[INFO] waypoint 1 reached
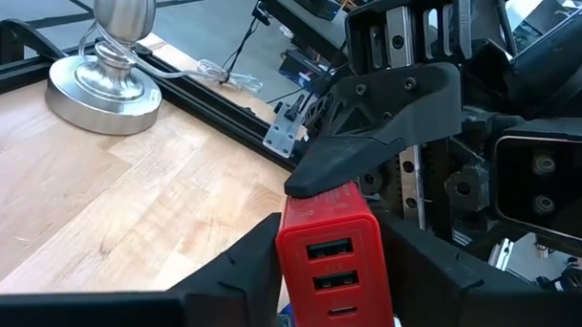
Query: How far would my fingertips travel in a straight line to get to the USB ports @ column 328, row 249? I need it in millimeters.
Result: About 27 mm.
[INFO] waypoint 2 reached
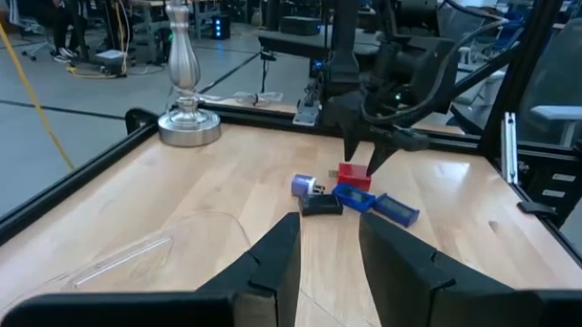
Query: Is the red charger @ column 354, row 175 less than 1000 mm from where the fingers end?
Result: Yes.
